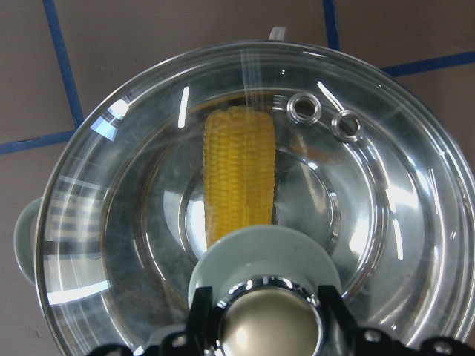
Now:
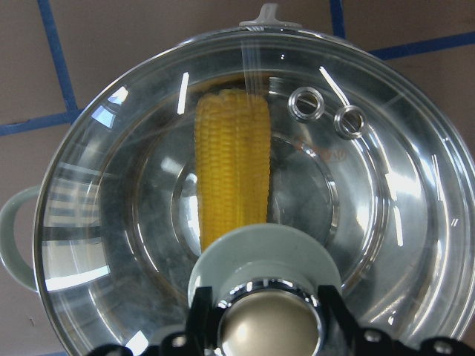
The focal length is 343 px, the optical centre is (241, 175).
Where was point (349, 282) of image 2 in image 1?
[350, 291]
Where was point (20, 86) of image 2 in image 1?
[31, 104]
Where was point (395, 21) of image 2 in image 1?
[388, 42]
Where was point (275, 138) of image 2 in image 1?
[280, 152]
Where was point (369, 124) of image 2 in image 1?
[368, 138]
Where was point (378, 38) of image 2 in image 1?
[373, 58]
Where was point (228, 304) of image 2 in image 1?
moved
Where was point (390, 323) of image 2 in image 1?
[392, 328]
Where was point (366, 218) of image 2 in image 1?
[366, 228]
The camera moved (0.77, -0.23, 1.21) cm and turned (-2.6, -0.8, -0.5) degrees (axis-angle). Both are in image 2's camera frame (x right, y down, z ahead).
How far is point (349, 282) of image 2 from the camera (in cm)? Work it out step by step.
In image 1: (350, 291)
Lens distortion: small
With the camera's turn undone = (350, 291) rotated by (2.6, 0.8, 0.5) degrees = (353, 275)
Shift in y = 275 − 282 = -7 px, too small to triangulate
Depth ≈ 25.8 cm
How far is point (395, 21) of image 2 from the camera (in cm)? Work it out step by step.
In image 1: (388, 42)
Lens distortion: small
With the camera's turn undone = (388, 42) rotated by (2.6, 0.8, 0.5) degrees = (398, 24)
Shift in x = 398 − 395 = 3 px, too small to triangulate
Depth ≈ 28.3 cm
